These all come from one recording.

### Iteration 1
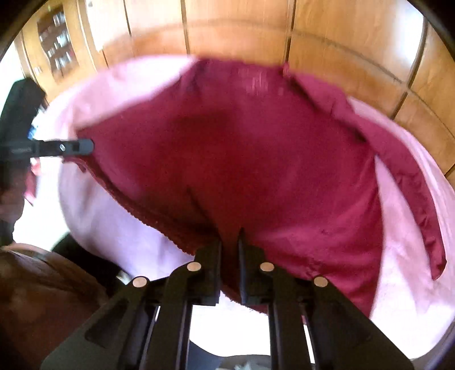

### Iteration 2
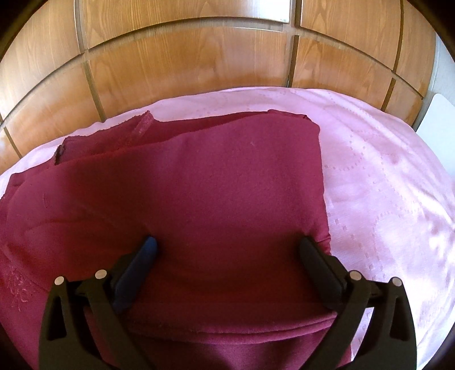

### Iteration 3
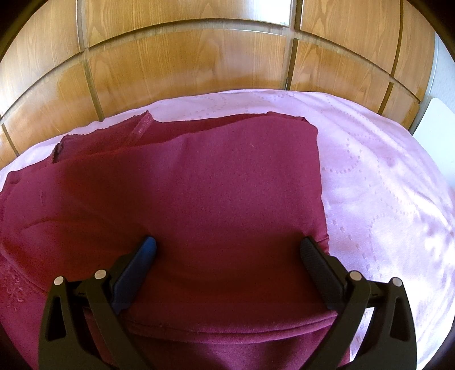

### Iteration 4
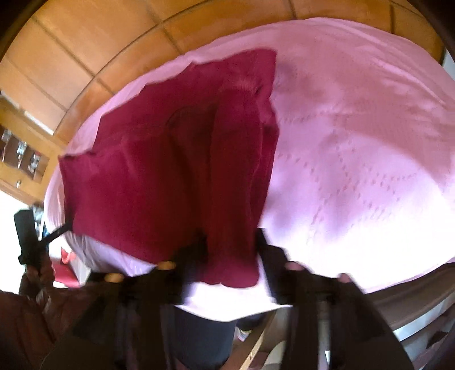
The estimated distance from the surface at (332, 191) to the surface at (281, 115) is 0.11 m.
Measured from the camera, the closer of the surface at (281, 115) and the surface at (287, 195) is the surface at (287, 195).
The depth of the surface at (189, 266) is 0.08 m.
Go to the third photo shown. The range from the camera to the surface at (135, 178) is 0.12 m.
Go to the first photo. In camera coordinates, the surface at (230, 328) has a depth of 0.13 m.
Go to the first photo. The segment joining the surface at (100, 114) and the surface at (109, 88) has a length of 0.18 m.
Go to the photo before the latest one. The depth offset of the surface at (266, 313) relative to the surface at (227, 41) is -0.16 m.
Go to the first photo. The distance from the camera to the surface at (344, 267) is 0.15 m.
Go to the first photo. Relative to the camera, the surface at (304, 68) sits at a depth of 0.40 m.
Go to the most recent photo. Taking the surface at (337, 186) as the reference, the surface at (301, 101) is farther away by 0.05 m.
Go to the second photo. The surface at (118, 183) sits 0.12 m from the camera.
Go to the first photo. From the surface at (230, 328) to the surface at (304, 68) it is 0.61 m.
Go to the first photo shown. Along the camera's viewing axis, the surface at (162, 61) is 0.51 m out.
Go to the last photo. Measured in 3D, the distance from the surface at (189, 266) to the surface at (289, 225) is 0.10 m.
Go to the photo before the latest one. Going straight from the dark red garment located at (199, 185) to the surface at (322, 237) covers 0.10 m.
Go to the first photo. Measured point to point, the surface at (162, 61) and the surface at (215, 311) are 0.75 m apart.
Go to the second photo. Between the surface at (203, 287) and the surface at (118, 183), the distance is 0.10 m.
